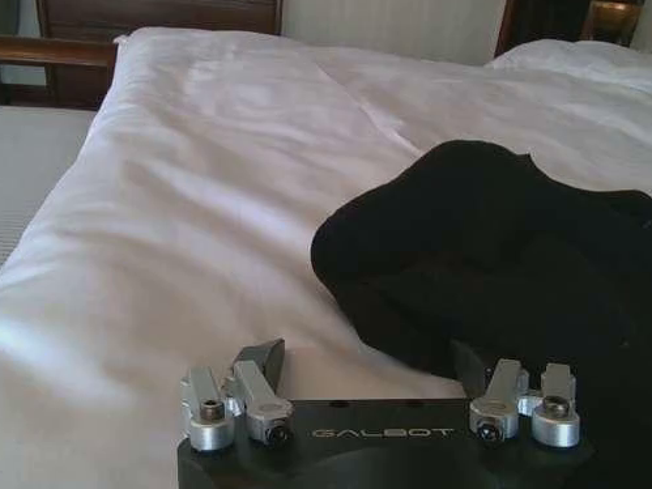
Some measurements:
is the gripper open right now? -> Yes, its two fingers are spread apart.
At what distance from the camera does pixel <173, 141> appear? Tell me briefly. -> About 0.46m.
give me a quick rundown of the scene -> The camera looks over a gripper at a bed with wrinkled white bedding. A dark piece of fabric lies bunched up on the right side of it. Brown furniture and a pale wall or curtain are visible in the background.
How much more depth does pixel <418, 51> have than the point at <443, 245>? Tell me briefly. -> Approximately 3.11m.
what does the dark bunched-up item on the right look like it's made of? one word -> Fabric
